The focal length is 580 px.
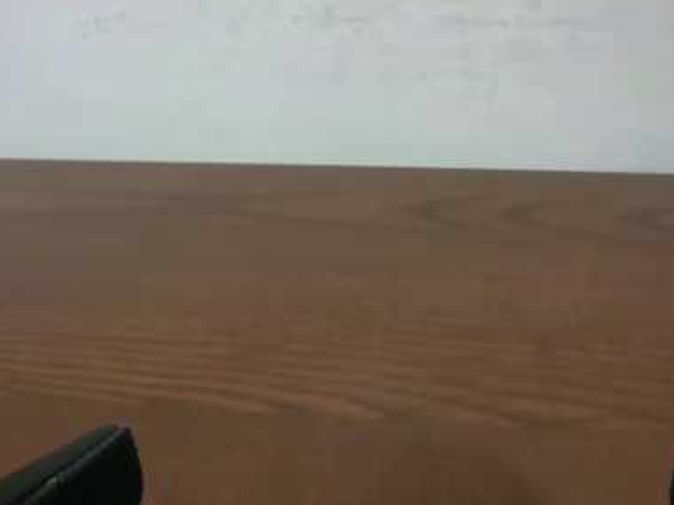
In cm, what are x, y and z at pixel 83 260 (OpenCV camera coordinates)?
(-20.3, 0.6, 49.6)

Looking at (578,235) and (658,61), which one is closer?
(578,235)

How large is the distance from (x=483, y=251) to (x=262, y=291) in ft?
0.583

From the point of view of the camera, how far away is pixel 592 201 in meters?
0.530

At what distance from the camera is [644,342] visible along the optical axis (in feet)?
1.164

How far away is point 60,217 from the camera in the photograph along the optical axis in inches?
22.38

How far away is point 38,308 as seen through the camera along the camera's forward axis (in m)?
0.441

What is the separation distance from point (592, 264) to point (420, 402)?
20.3 cm

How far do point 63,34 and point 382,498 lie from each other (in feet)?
1.959

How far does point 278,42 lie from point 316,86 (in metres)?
0.058

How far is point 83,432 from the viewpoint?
334mm

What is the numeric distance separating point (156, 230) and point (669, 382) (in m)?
0.423

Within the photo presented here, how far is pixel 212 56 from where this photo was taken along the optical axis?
2.069ft

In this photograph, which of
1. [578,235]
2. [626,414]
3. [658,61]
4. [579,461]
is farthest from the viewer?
[658,61]

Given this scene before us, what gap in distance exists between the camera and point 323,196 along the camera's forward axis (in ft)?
1.883

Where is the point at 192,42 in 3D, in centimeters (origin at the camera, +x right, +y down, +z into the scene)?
(-14.9, -22.0, 62.7)

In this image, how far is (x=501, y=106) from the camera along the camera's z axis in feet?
1.953

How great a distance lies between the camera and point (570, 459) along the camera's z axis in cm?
28.6

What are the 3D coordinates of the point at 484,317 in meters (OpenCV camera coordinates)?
(0.102, 0.045, 0.392)

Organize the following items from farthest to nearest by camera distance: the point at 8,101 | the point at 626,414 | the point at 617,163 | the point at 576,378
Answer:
1. the point at 8,101
2. the point at 617,163
3. the point at 576,378
4. the point at 626,414

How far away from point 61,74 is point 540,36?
514 millimetres

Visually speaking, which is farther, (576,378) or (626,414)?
(576,378)

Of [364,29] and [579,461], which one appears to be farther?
[364,29]
